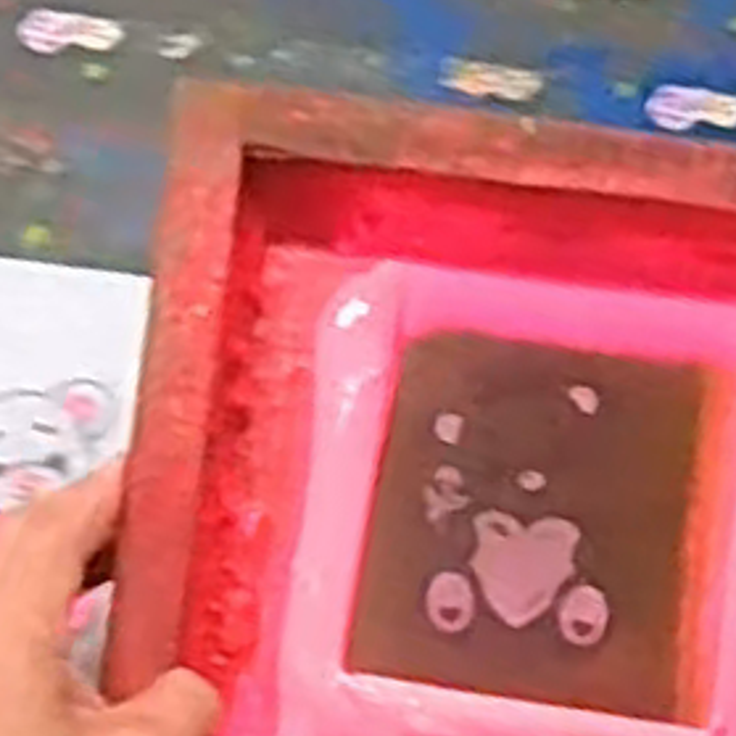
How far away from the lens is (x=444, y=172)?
0.497 m

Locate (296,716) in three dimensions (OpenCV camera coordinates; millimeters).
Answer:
(-22, 108, 516)

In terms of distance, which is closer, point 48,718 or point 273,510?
point 48,718

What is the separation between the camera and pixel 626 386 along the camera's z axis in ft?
1.742

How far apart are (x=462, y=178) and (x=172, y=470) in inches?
4.73

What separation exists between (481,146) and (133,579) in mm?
162

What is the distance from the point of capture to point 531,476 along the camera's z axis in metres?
0.530

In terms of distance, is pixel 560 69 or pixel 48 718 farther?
pixel 560 69

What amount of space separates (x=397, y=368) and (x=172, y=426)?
0.264 feet

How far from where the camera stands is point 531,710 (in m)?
0.509

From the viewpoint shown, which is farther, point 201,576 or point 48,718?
point 201,576

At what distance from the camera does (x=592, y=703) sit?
51.8 centimetres

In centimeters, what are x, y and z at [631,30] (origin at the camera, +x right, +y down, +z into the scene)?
(9.7, -12.3, 62.9)

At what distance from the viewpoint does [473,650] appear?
0.522 metres

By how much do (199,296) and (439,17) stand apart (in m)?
0.192

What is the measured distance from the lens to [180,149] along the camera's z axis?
0.502m

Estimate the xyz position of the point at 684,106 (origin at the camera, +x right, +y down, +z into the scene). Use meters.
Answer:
(0.114, -0.094, 0.619)

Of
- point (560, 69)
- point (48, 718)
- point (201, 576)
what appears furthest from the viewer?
point (560, 69)

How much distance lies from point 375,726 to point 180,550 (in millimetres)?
83

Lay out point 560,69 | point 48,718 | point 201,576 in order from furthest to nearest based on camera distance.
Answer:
point 560,69
point 201,576
point 48,718

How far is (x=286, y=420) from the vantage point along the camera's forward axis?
531 millimetres

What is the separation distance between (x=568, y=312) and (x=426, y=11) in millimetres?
156

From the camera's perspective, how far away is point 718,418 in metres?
0.528
